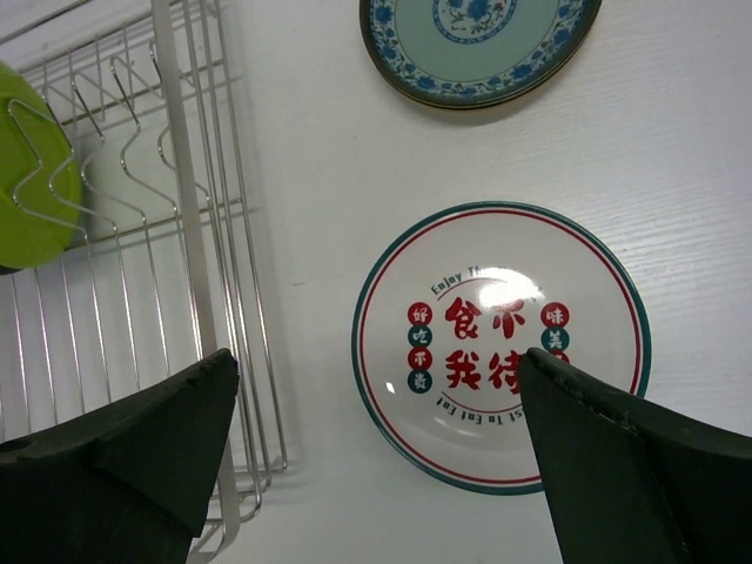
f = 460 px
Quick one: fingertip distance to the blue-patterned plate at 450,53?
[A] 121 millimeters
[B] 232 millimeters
[B]

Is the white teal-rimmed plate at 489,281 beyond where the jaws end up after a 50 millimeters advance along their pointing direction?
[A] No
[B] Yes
[B]

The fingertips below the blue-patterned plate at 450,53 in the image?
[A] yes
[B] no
[A]

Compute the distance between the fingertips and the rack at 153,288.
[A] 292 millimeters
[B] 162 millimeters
[A]

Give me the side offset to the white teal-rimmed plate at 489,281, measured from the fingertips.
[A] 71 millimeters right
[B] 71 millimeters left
[A]

